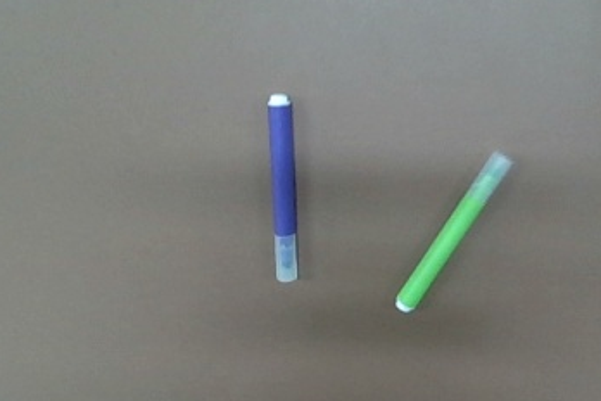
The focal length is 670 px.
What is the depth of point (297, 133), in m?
0.46
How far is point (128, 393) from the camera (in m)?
0.55
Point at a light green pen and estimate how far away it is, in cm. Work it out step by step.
Location: (498, 166)
Opposite edges: (400, 310), (504, 156)
Apparent span = √((504 - 400)² + (310 - 156)²) = 186 px
True span ≈ 13.1 cm
Depth = focal length · true span / apparent span = 670 · 13.1 / 186 = 47.2 cm
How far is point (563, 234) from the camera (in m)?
0.47
